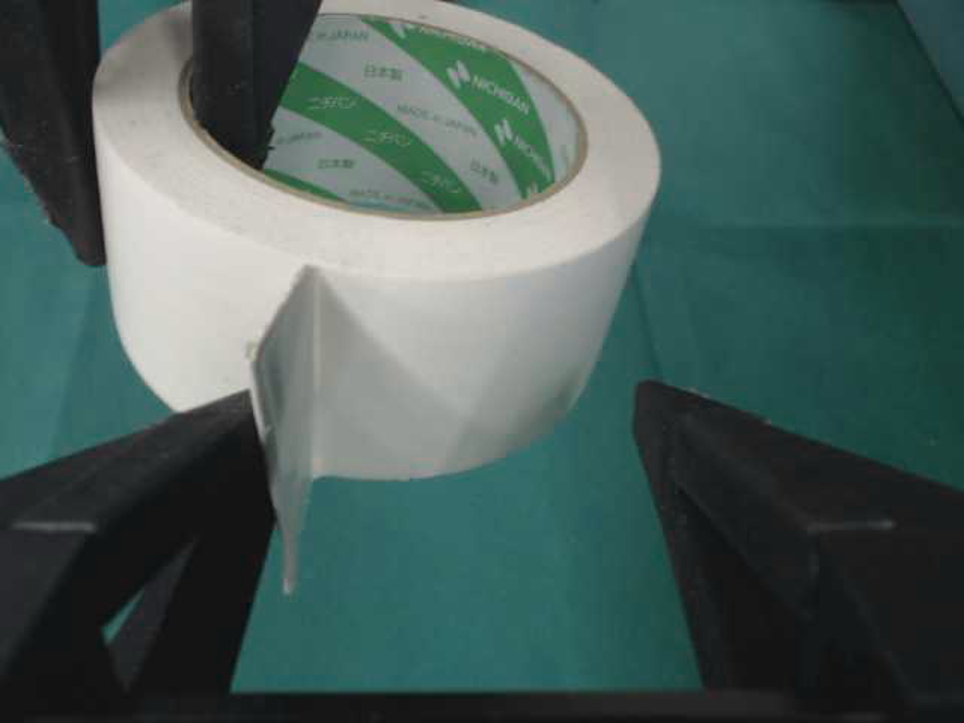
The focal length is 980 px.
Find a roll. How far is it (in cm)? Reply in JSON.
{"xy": [407, 286], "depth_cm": 13.3}
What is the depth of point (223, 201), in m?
0.138
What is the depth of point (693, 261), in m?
0.460
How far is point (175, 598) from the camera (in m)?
0.121
